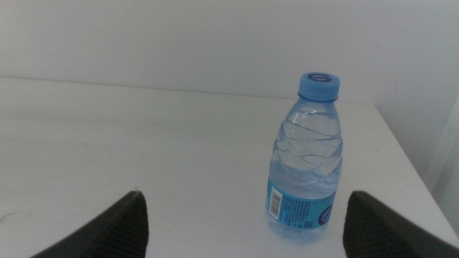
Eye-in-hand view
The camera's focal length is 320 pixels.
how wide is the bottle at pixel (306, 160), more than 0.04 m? Yes.
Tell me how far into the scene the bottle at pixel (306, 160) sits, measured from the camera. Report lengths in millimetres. It's roughly 266 mm from the lens.
